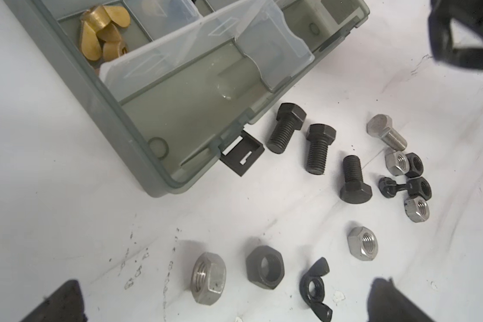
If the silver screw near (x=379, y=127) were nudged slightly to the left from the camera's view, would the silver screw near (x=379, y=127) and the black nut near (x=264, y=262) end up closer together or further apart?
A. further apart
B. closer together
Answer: B
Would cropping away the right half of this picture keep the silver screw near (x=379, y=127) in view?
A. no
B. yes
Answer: A
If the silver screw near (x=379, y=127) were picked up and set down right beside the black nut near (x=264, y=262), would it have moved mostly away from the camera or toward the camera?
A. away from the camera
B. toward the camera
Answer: B
